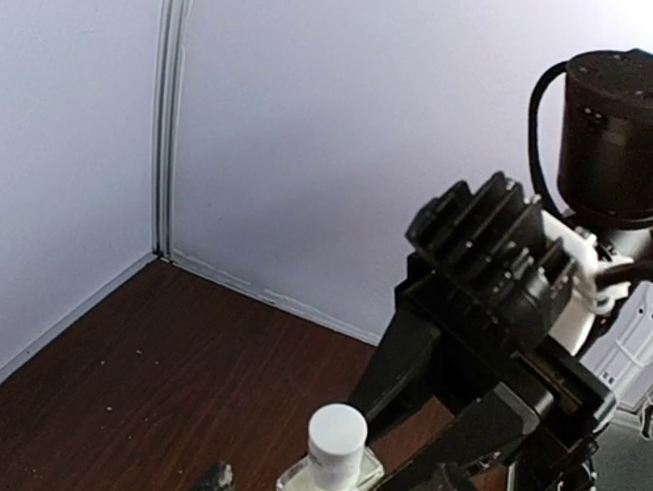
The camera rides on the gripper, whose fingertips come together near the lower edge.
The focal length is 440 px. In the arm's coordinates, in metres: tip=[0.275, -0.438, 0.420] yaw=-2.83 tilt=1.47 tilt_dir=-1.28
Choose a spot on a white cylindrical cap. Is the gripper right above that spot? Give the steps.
White cylindrical cap: pixel (336, 426)
Spot straight below the gripper: below the image
Gap right in the image: about 0.001 m
Gap up in the image: about 0.022 m
Image right, in the arm's axes = (cos(yaw), sin(yaw)) = (cos(-2.83), sin(-2.83)) = (-0.952, -0.307)
Image up, in the arm's axes = (-sin(yaw), cos(yaw)) = (0.307, -0.952)
Move = gap right * image right + gap up * image up = 0.001 * (-0.952, -0.307) + 0.022 * (0.307, -0.952) = (0.006, -0.021) m
New position = tip + move = (0.275, -0.438) + (0.006, -0.021) = (0.281, -0.459) m
Length of the move = sqrt(0.006^2 + (-0.021)^2) = 0.022 m
Lined up (within 0.02 m)? 0.022 >= 0.02, so no
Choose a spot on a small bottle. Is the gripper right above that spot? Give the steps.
Small bottle: pixel (319, 489)
Spot straight below the gripper: below the image
Gap right in the image: about 0.001 m
Gap up in the image: about 0.021 m
Image right, in the arm's axes = (cos(yaw), sin(yaw)) = (cos(-2.83), sin(-2.83)) = (-0.952, -0.307)
Image up, in the arm's axes = (-sin(yaw), cos(yaw)) = (0.307, -0.952)
Move = gap right * image right + gap up * image up = 0.001 * (-0.952, -0.307) + 0.021 * (0.307, -0.952) = (0.005, -0.020) m
New position = tip + move = (0.275, -0.438) + (0.005, -0.020) = (0.280, -0.458) m
Length of the move = sqrt(0.005^2 + (-0.020)^2) = 0.021 m
Lined up (within 0.02 m)? 0.021 >= 0.02, so no
